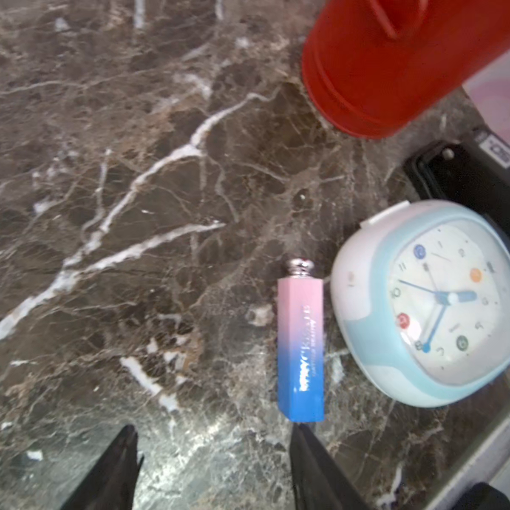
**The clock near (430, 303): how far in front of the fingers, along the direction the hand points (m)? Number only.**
0.067

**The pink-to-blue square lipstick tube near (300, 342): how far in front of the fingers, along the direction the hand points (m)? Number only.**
0.054

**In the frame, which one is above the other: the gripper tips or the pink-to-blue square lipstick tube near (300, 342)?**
the pink-to-blue square lipstick tube near (300, 342)

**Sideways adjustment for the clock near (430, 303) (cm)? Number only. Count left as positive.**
-11.7

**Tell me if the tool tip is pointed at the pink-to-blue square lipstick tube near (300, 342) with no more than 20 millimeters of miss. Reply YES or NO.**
NO

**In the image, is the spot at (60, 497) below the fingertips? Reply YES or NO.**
YES

